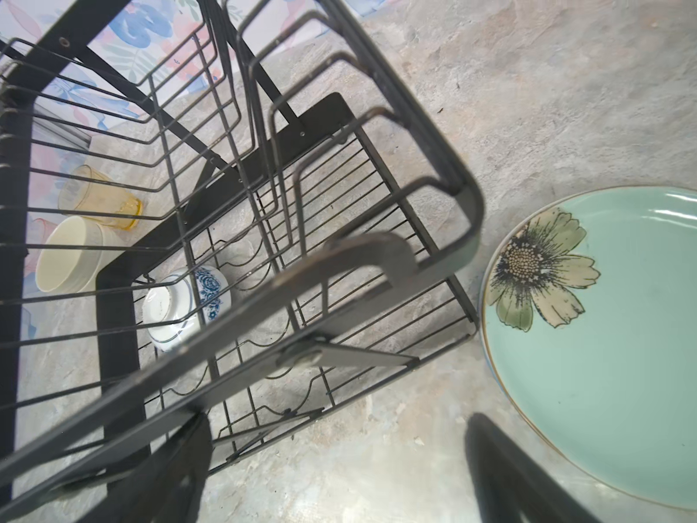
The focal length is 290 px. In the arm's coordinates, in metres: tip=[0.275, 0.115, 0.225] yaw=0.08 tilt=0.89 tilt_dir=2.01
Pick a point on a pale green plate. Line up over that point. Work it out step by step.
Pale green plate: pixel (644, 353)
Going straight down, the gripper lands at: (423, 393)
Gap right in the picture ~ 0.163 m
Gap up in the picture ~ 0.029 m
Picture right, in the arm's axes = (cos(yaw), sin(yaw)) = (cos(0.08), sin(0.08)) = (0.997, 0.080)
Picture up, in the arm's axes = (-sin(yaw), cos(yaw)) = (-0.080, 0.997)
Move = gap right * picture right + gap up * picture up = 0.163 * (0.997, 0.080) + 0.029 * (-0.080, 0.997) = (0.160, 0.042) m
Target = tip + move = (0.275, 0.115) + (0.160, 0.042) = (0.435, 0.157) m
Distance to move = sqrt(0.160**2 + 0.042**2) = 0.165 m
Lined up already (within 0.02 m)? 0.165 >= 0.02, so no
